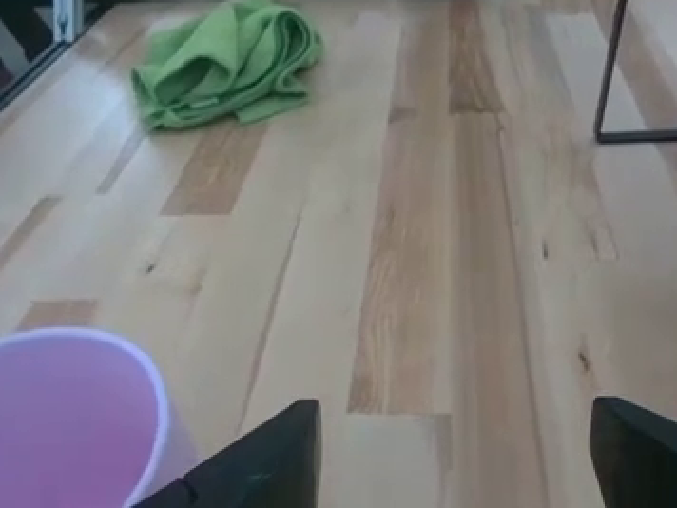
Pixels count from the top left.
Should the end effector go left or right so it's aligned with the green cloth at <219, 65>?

For alignment with the green cloth at <219, 65>, the direction of travel is left.

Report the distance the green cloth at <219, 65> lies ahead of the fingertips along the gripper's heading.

To be level with the green cloth at <219, 65>, the gripper must still advance 379 mm.

